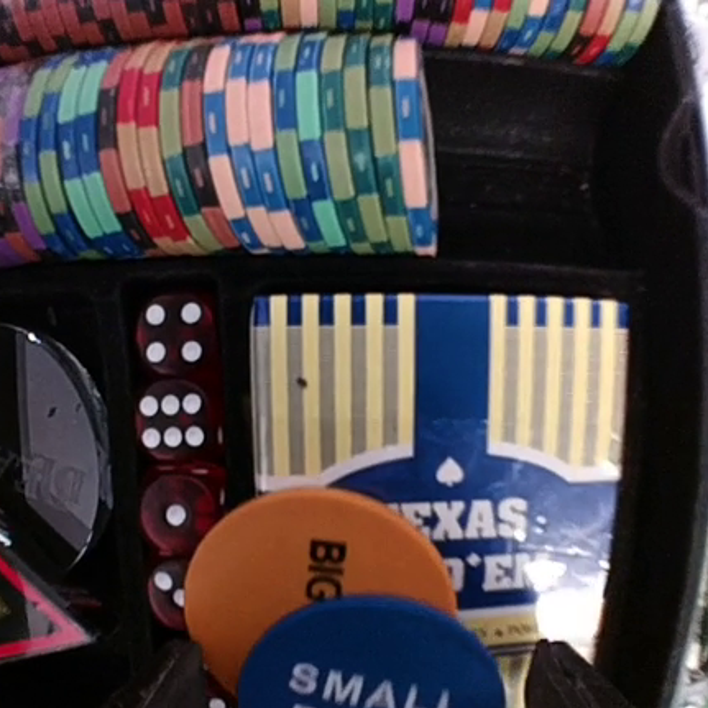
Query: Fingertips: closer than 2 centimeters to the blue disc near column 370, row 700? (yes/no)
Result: Yes
